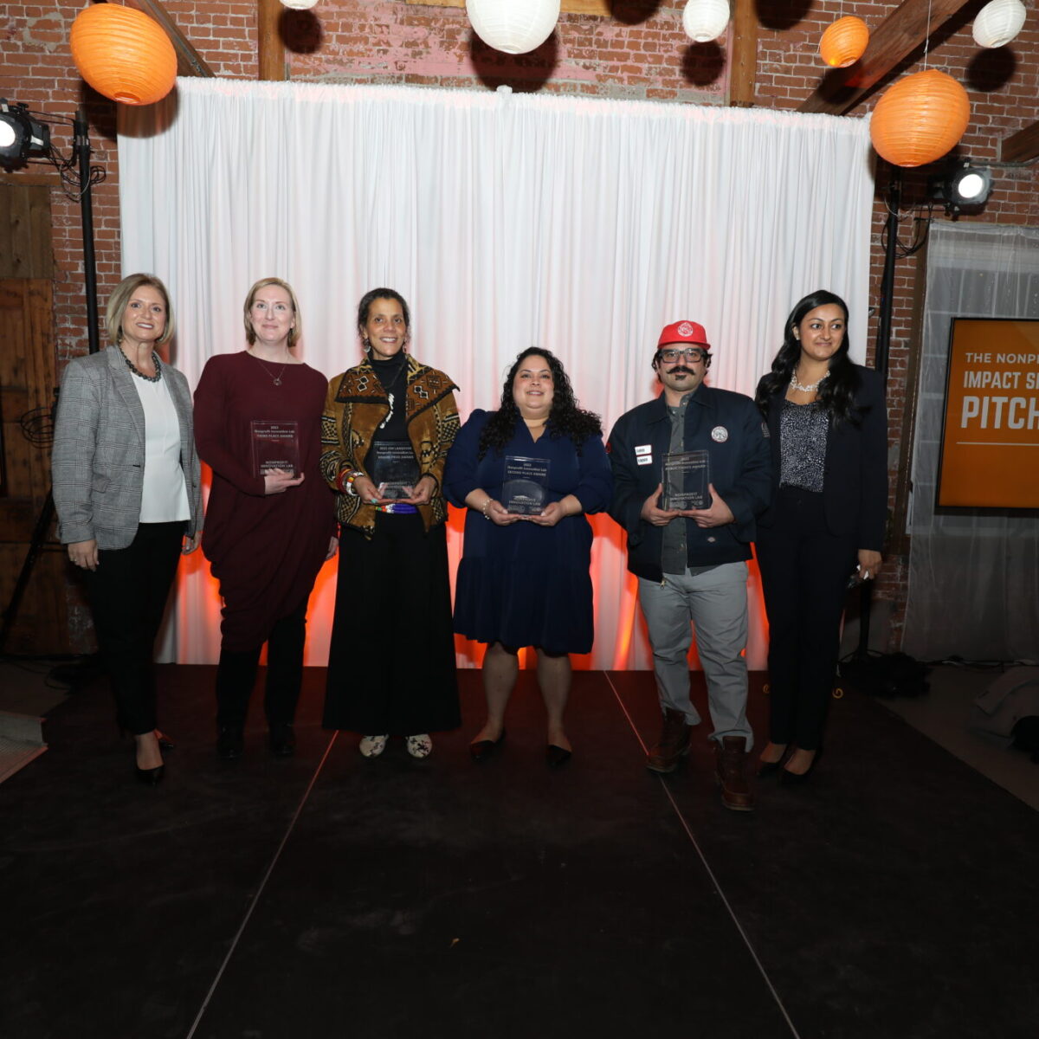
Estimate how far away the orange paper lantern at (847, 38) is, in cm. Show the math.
Edges: (845, 16), (844, 67)
True span ~ 22.2 cm
Span in the image = sqrt((845 - 844)**2 + (67 - 16)**2) = 51 px
Focal length ~ 760 px
Distance from the camera = focal length * true span / span in the image = 760 * 22.2 / 51 = 330.8 cm
